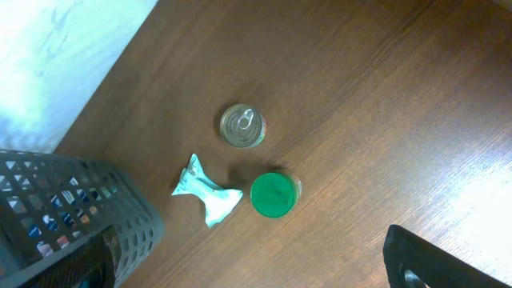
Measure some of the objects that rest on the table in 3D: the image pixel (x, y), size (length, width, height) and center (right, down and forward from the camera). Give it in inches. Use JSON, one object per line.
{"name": "light blue candy wrapper", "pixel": [219, 202], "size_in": [4.6, 3.1, 1.8], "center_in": [-3.5, 3.4, 18.5]}

